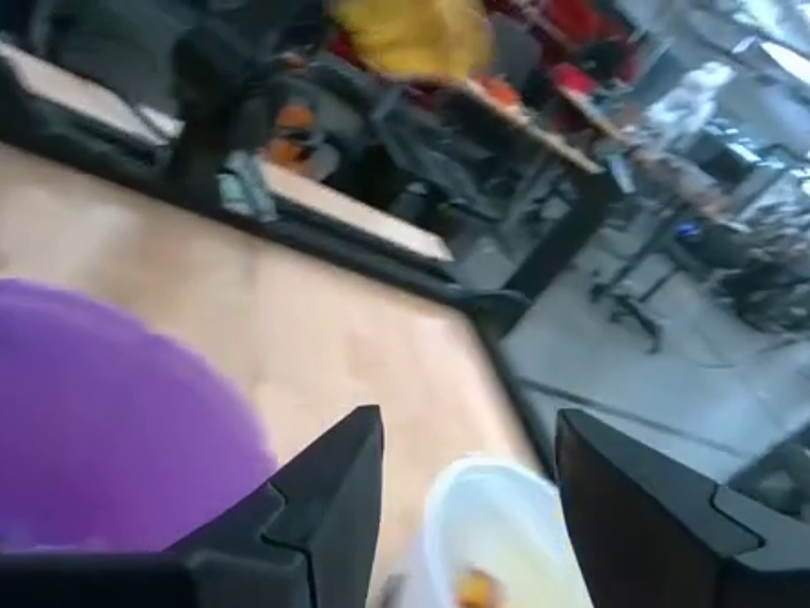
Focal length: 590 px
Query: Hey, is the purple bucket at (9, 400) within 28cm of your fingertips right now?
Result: yes
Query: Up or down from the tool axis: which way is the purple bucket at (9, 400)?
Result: down
